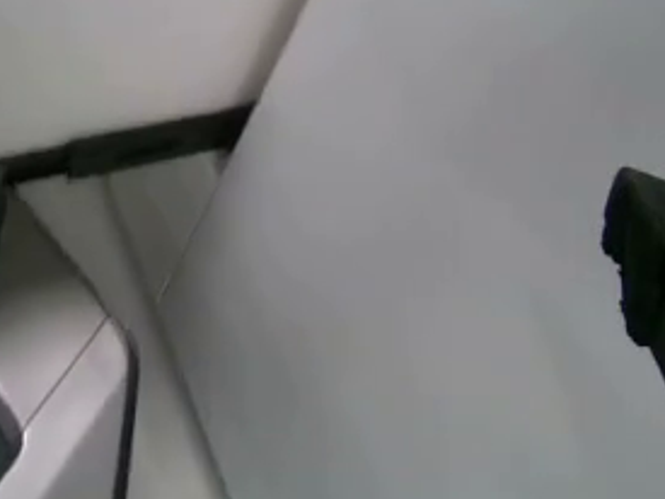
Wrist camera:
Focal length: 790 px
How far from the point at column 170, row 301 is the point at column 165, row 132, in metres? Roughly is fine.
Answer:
0.20 metres.
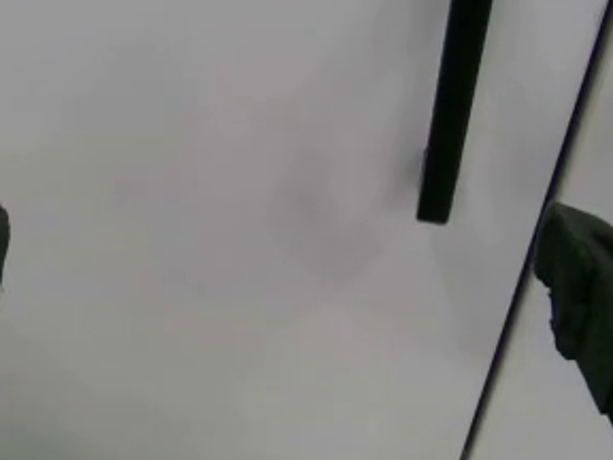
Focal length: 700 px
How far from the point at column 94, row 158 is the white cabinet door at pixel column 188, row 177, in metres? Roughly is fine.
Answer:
0.04 metres.
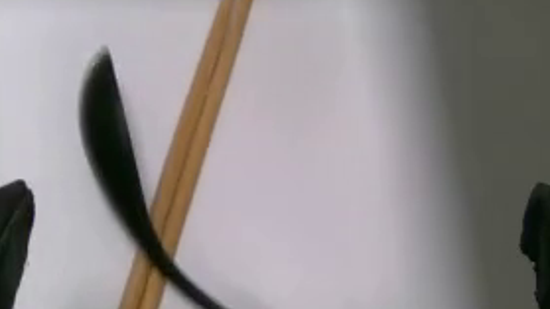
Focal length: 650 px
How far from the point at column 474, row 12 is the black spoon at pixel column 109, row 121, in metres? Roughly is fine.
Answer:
0.17 metres.
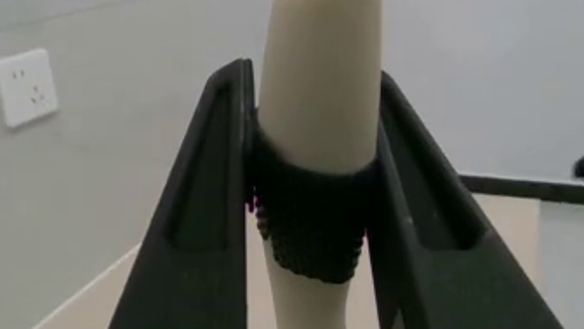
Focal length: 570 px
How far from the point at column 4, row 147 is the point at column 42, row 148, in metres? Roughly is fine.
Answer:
0.06 metres.
